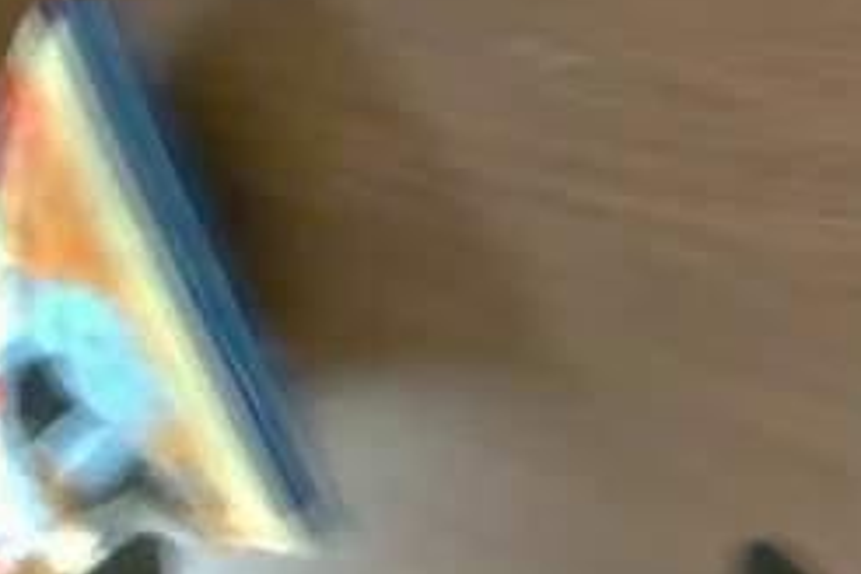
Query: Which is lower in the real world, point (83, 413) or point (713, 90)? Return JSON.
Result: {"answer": "point (713, 90)"}
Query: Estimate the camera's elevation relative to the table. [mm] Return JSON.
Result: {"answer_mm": 235}
